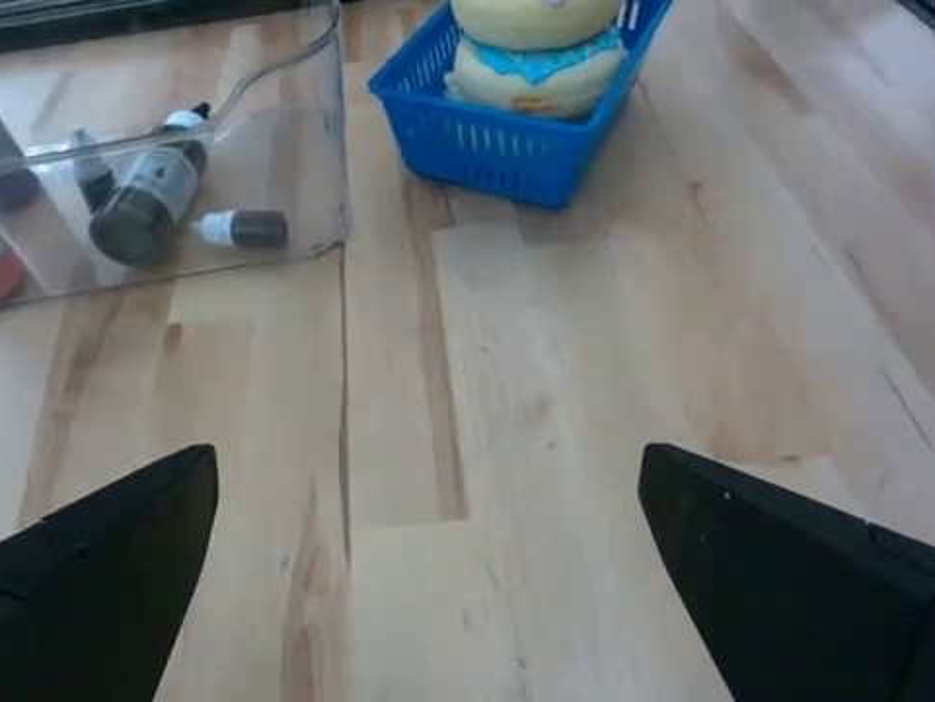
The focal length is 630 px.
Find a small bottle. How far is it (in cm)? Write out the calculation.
Pixel: (238, 227)
Endpoints: (197, 230), (287, 230)
Apparent size = 287 - 197 = 90 px
True size ≈ 4.2 cm
Distance from the camera = focal length * true size / apparent size = 630 * 4.2 / 90 = 29.4 cm
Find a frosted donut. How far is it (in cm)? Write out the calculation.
Pixel: (550, 84)
Endpoints: (448, 83), (615, 72)
Apparent size = sqrt((615 - 448)^2 + (83 - 72)^2) = 167 px
True size ≈ 8.0 cm
Distance from the camera = focal length * true size / apparent size = 630 * 8.0 / 167 = 30.2 cm
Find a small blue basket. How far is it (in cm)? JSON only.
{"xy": [519, 156], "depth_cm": 29.8}
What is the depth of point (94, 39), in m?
0.505
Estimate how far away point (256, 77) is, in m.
0.239
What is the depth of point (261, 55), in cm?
45.8
